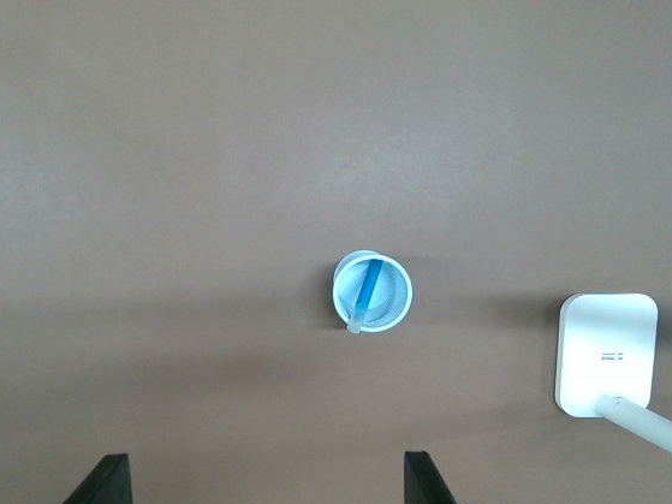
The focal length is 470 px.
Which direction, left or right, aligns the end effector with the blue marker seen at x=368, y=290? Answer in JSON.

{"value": "right"}

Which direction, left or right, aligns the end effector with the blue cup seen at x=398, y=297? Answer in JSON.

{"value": "right"}

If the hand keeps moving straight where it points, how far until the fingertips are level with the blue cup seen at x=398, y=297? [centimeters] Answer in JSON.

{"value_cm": 40.0}

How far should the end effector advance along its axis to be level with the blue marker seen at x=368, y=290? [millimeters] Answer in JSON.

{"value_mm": 427}

